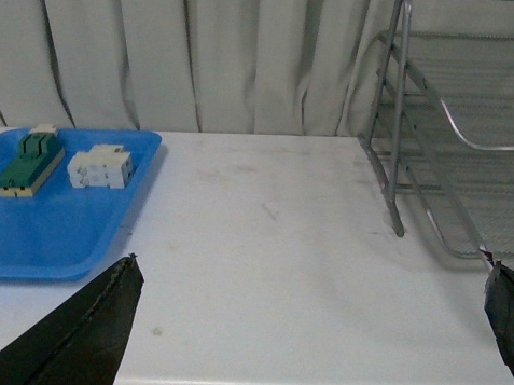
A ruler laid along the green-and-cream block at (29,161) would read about 118 mm.
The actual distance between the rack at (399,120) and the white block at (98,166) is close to 388 mm.
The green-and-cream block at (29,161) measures 52 mm across.
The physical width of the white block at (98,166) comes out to 81 mm.
